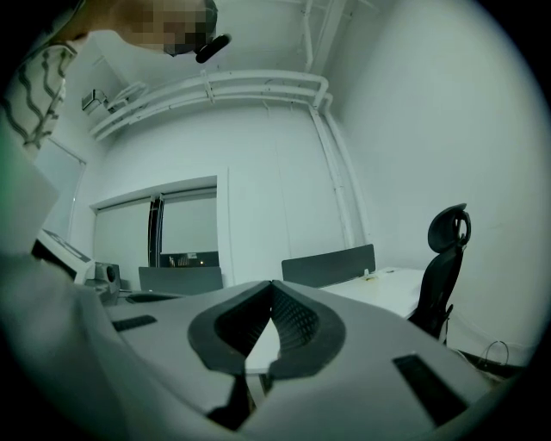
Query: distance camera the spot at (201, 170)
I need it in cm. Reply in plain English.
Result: From where the picture was taken, the spot at (201, 170) is about 109.9 centimetres away.
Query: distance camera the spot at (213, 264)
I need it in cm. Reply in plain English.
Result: From where the picture was taken, the spot at (213, 264) is about 108.4 centimetres away.
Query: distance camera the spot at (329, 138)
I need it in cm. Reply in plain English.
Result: From where the picture was taken, the spot at (329, 138) is about 132.6 centimetres away.
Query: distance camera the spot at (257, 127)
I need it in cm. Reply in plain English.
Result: From where the picture was taken, the spot at (257, 127) is about 127.7 centimetres away.
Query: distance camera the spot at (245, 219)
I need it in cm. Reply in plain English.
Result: From where the picture was taken, the spot at (245, 219) is about 104.3 centimetres away.
